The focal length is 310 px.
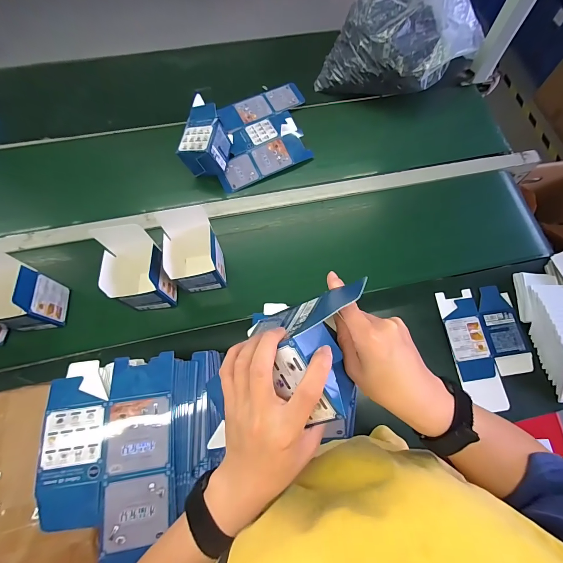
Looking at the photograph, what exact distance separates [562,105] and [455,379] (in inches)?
64.62

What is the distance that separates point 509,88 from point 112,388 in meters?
2.140

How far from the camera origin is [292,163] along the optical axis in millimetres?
733

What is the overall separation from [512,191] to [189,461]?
0.871 meters

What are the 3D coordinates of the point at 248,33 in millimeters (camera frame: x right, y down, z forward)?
(-220, -1736, 2128)

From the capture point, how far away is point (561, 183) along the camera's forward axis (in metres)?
1.058

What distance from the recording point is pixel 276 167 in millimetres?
733

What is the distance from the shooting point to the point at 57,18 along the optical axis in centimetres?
189.2

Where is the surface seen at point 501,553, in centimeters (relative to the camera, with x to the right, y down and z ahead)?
(13.0, 15.9, 17.3)

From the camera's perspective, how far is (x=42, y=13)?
1.860m

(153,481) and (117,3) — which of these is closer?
(153,481)

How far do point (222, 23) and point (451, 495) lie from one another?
2737 millimetres

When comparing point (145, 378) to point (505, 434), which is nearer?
point (505, 434)

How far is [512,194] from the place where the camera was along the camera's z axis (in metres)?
0.694

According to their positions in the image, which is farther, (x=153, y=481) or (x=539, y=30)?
(x=539, y=30)

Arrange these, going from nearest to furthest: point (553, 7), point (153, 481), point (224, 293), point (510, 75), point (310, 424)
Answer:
1. point (310, 424)
2. point (153, 481)
3. point (224, 293)
4. point (553, 7)
5. point (510, 75)

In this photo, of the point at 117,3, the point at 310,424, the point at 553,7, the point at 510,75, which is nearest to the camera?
the point at 310,424

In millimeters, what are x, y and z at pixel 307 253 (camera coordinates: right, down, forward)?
(65, -68, 722)

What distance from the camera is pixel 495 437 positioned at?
27.9cm

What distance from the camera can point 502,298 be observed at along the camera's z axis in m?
0.607

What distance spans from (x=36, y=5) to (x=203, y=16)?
3.034 ft

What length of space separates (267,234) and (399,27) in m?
0.566

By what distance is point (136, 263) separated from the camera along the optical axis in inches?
24.88
